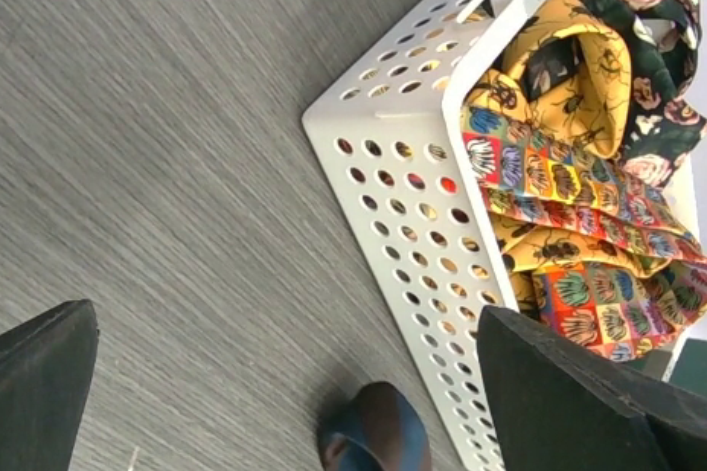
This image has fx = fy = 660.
Prompt: Will the fingertips go beyond the white basket at pixel (x=383, y=130) if the gripper is pushed forward 20 centimetres?
Response: yes

Prompt: Judging by the photo, is the fabric at pixel (x=374, y=445) left of the gripper fingertips or right of them?
Response: right

Prompt: To widen the gripper's gap from the white basket at pixel (x=383, y=130), is a move to the left or to the right needed?
Response: left

Prompt: Looking at the frame, which way is the fabric at pixel (x=374, y=445) from the white basket at pixel (x=383, y=130), up or down?
Response: down

